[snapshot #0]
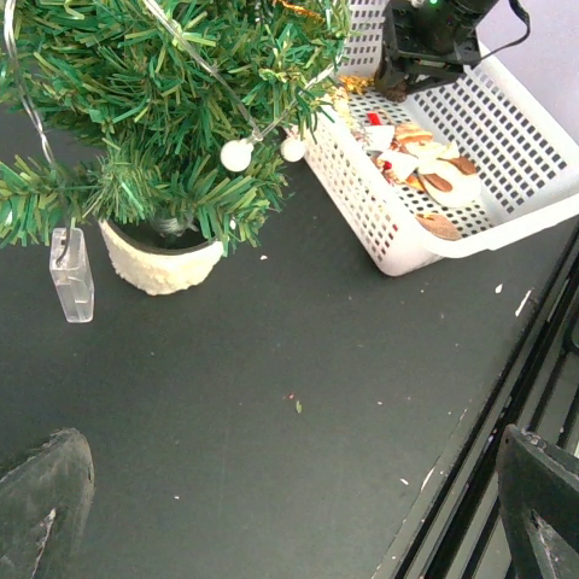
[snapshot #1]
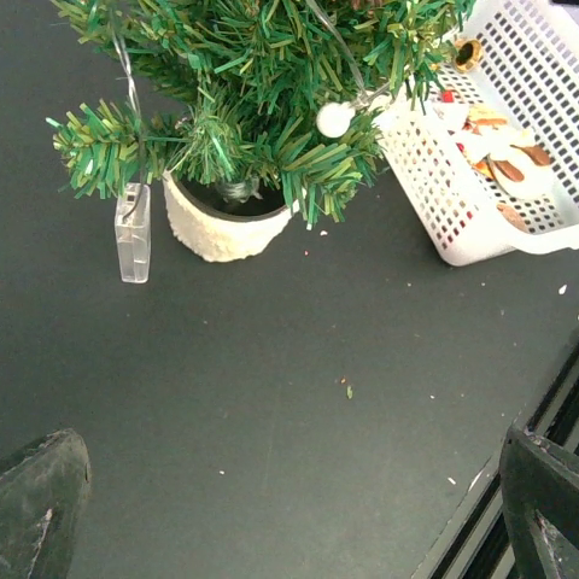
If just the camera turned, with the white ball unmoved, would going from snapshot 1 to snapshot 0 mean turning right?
Yes.

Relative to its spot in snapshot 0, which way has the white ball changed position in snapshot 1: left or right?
Right.

